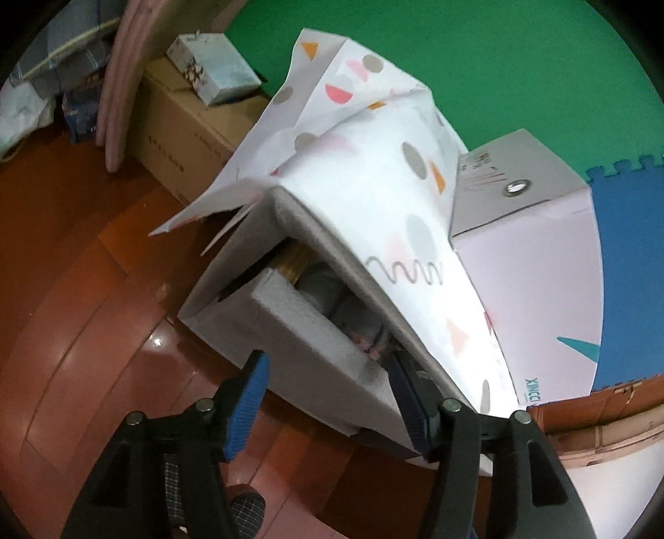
Looking at this photo, what's the depth of the cardboard box near x=182, y=124? Tell me briefly. -> 33.5 cm.
The point at x=135, y=139 — depth? Tell me briefly. -> Somewhere near 39.2 cm.
Which is further off, the point at x=438, y=117 or the point at x=523, y=301? Answer in a sentence. -> The more distant is the point at x=438, y=117.
Can you tell how far the point at x=223, y=365 is from the camera? Tell me briefly. -> About 48.4 cm from the camera.
Checking: how far is the point at x=295, y=464 from my camera right now? Tell me briefly. -> Approximately 51.4 cm.
Depth to the point at x=144, y=404, please. Tell me briefly. -> Around 36.1 cm.
How far does the point at x=530, y=282 lie from the point of view of this shot? Tell me briefly. -> About 12.6 cm from the camera.
